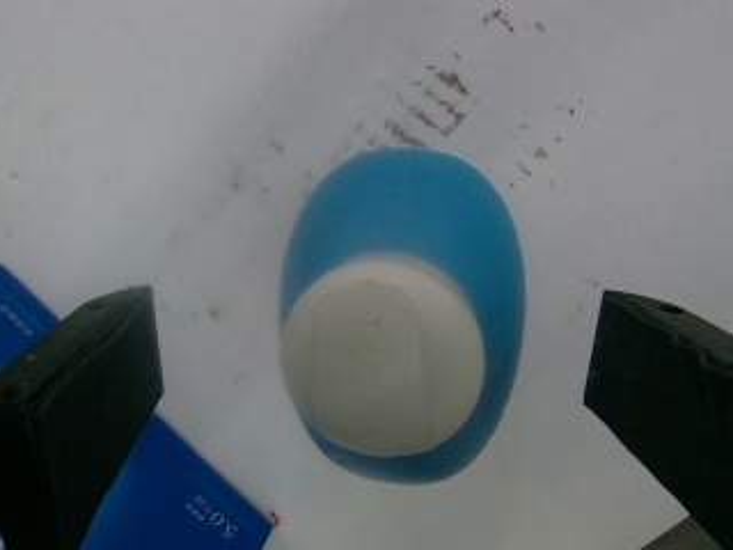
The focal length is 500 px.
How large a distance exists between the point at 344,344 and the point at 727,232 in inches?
9.62

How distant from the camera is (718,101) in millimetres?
234

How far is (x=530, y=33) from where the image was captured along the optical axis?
23.9 cm

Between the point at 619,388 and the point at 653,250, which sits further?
the point at 653,250

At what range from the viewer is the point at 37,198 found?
0.955 ft

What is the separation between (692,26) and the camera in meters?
0.230

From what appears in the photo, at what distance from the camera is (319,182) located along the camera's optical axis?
0.265 meters

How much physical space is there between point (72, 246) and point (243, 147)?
13.0 centimetres

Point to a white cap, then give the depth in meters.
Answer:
(374, 354), 0.069 meters

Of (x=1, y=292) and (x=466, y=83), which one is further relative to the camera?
(x=1, y=292)

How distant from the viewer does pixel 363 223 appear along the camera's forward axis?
95mm

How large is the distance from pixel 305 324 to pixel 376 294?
0.038ft

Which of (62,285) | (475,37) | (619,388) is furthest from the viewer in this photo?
(62,285)

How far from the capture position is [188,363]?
0.296 m

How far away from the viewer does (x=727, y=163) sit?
23.8cm

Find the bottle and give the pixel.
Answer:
(477,244)

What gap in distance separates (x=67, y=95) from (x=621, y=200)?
306mm

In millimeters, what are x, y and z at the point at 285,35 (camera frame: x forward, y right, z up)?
(253, -42, 124)

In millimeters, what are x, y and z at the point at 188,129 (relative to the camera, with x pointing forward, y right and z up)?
(270, -100, 81)
